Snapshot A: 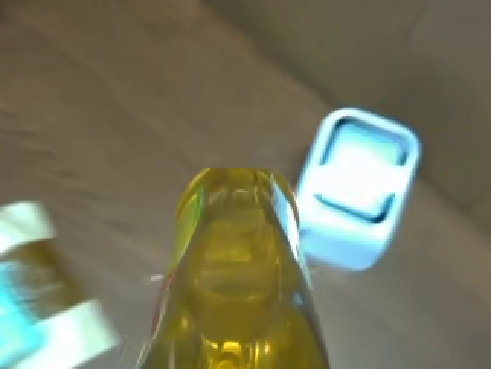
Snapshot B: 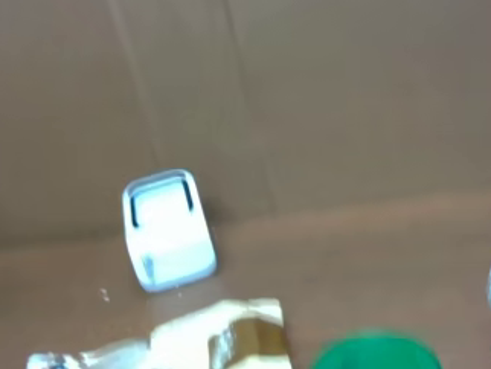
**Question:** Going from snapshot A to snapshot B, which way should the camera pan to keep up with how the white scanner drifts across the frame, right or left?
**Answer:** left

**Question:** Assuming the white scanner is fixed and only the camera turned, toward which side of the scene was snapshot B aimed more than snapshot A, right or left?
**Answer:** right

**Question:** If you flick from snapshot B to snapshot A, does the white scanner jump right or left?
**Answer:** right

